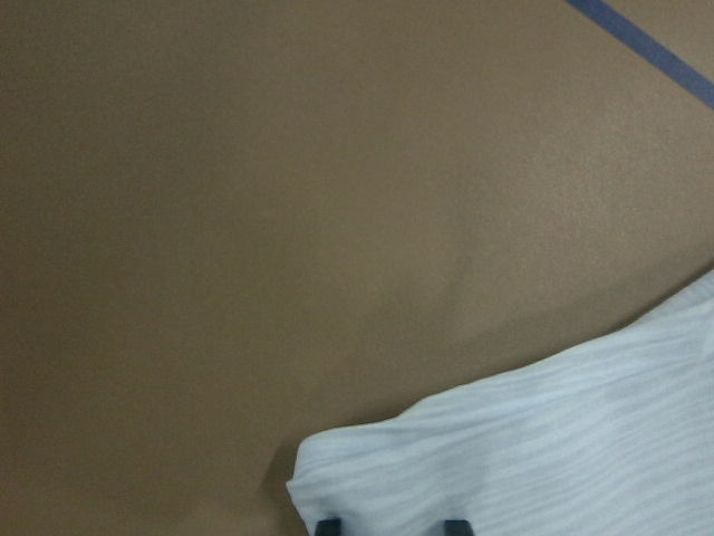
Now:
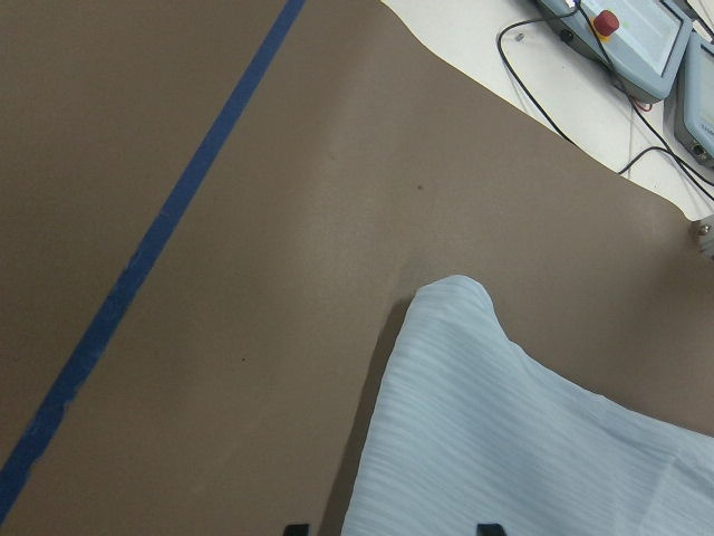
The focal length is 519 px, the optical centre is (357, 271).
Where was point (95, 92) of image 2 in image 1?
out of view
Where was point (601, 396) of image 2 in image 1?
out of view
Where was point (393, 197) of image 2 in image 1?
out of view
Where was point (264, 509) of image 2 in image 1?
out of view
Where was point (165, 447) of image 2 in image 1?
out of view
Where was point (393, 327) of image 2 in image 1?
out of view
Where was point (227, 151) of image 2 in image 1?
out of view
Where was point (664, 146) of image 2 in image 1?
out of view
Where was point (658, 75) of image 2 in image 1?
out of view
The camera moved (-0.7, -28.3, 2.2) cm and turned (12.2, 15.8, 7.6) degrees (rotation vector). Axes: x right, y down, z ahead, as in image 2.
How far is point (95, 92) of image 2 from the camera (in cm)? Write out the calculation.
Same point in image 1: out of view, so can't triangulate
Depth by eye ≈ 25.9 cm
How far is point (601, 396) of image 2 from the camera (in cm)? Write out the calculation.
Same point in image 1: out of view, so can't triangulate
Depth by eye ≈ 32.9 cm
